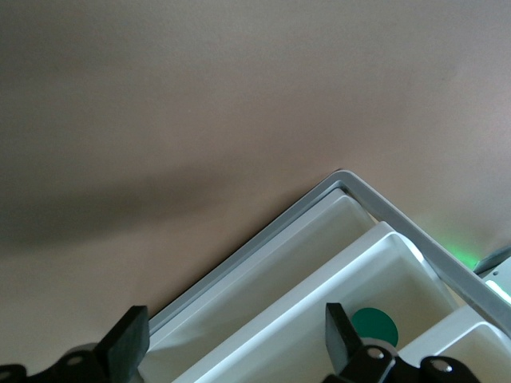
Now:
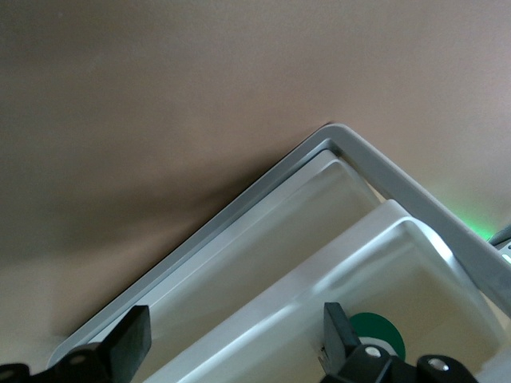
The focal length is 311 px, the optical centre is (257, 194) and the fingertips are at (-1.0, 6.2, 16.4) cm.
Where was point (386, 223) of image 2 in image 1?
[380, 237]
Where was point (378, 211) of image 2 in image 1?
[374, 229]
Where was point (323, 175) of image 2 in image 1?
[335, 207]
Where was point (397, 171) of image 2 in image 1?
[387, 203]
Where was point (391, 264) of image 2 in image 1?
[385, 269]
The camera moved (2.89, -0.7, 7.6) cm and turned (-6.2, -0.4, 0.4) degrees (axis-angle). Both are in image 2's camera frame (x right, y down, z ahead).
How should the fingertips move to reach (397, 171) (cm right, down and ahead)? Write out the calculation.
Match in image 1: (387, 203)
Lens distortion: small
Corrected for the turn = (387, 203) rotated by (6.2, 0.4, -0.4) degrees = (390, 168)
Parallax in x = 390 − 397 = -7 px, too small to triangulate
Estimated depth ≈ 17.1 cm
Right of the camera = (x − centre x) × depth / focal length = (397 − 257) × 17.1 / 311 = 7.7 cm
Down from the camera = (y − centre y) × depth / focal length = (171 − 194) × 17.1 / 311 = -1.3 cm
From the fingertips = (right, down, depth) − fingertips = (7.7, -1.3, 17.1) − (-1.0, 6.2, 16.4) = (8.7, -7.5, 0.7) cm
Between the fingers? no
